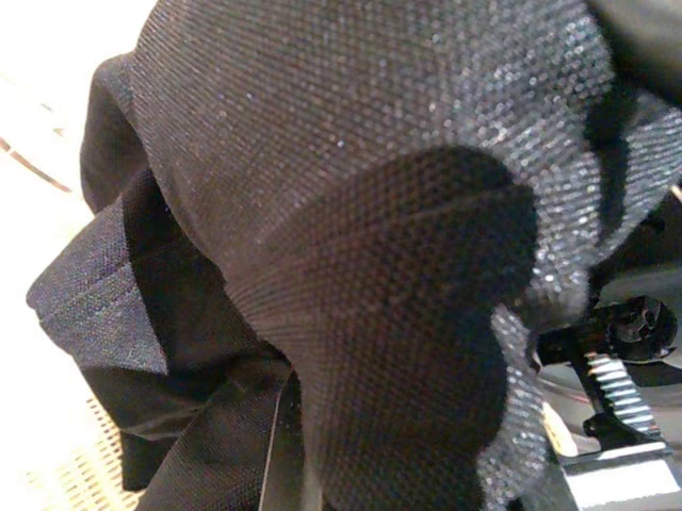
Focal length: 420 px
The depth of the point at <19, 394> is 26 cm.
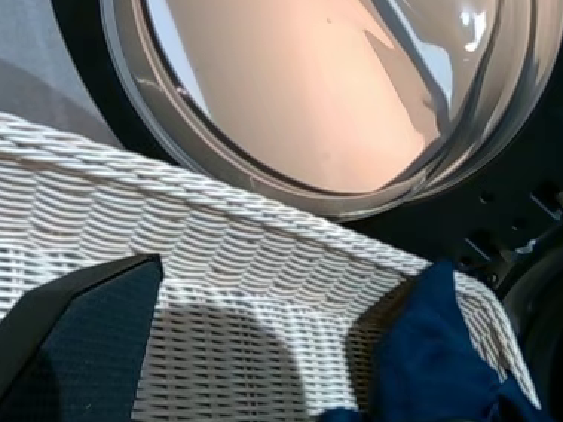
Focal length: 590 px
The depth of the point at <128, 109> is 40 cm.
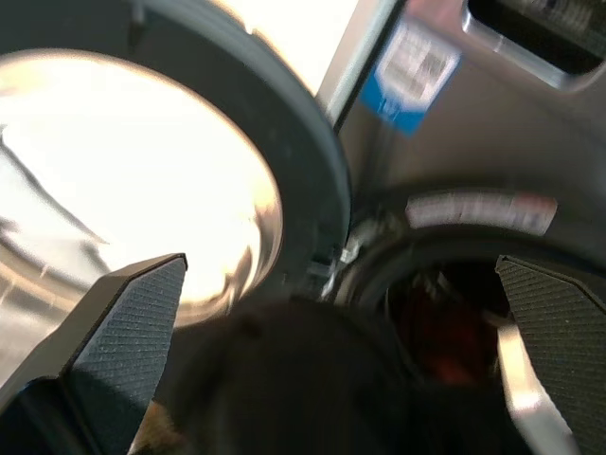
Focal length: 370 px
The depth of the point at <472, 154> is 32 cm.
